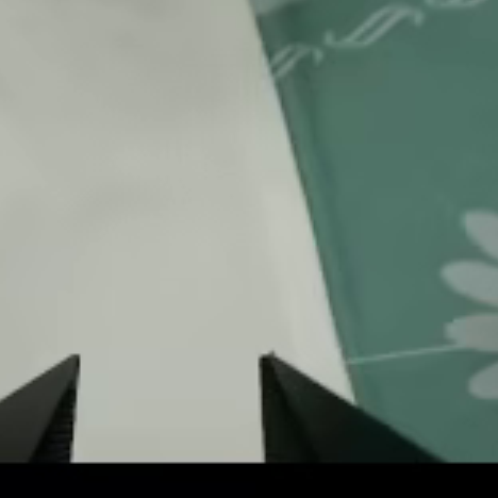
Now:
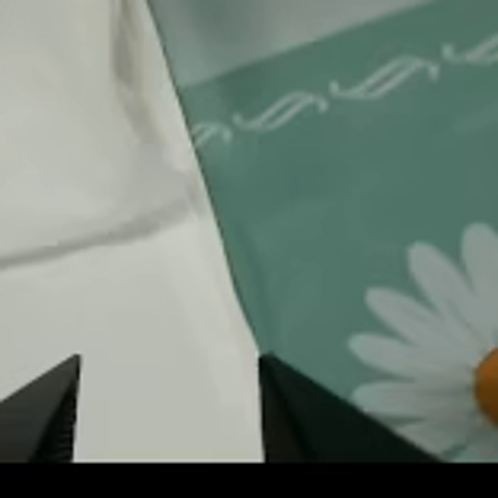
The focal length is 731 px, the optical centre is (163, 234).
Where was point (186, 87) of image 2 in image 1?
[268, 13]
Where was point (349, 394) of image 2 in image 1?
[435, 328]
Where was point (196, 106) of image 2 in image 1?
[276, 30]
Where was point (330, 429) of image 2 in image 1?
on the gripper
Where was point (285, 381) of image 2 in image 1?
on the gripper
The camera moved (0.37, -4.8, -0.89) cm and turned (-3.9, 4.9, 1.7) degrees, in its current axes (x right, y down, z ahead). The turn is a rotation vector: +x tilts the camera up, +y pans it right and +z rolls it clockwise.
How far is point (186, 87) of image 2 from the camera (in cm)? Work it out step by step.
Same point in image 1: (268, 13)
Lens distortion: small
Without the rotation = (268, 13) rotated by (3.9, -4.9, -1.7) degrees = (199, -43)
Shift in y = -43 - 87 = -130 px
Pixels from centre = -43 - 234 = -277 px
Depth = (focal length · move down - pixels from centre · move ahead) / shift = (731 · (-4.8) - (-277) · (-0.89)) / (-130) = (-3508.8 - 246.53) / (-130) = -3755.33 / (-130) = 28.9 cm
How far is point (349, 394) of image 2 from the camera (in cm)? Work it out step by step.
Same point in image 1: (435, 328)
Lens distortion: small
Without the rotation = (435, 328) rotated by (3.9, -4.9, -1.7) degrees = (366, 269)
Shift in y = 269 - 394 = -125 px
Pixels from centre = 269 - 234 = 35 px
Depth = (focal length · move down - pixels from centre · move ahead) / shift = (731 · (-4.8) - 35 · (-0.89)) / (-125) = (-3508.8 - (-31.15)) / (-125) = -3477.65 / (-125) = 27.8 cm
